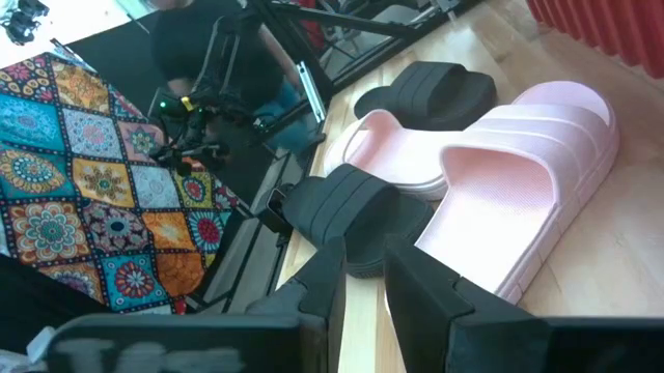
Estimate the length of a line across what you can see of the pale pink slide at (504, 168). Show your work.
Actual size ≈ 9.7 cm
Edge pixels: (459, 136), (574, 217)
Size in the image = √((574 − 459)² + (217 − 136)²) = 141 px
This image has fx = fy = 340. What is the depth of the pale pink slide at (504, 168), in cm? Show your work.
Depth = focal length × actual size ÷ size in the image = 340 × 9.7 ÷ 141 = 23.4 cm
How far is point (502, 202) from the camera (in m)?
0.247
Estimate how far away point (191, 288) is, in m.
2.369
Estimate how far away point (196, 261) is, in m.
2.482
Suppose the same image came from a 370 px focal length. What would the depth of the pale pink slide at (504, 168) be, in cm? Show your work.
Depth = focal length × actual size ÷ size in the image = 370 × 9.7 ÷ 141 = 25.5 cm
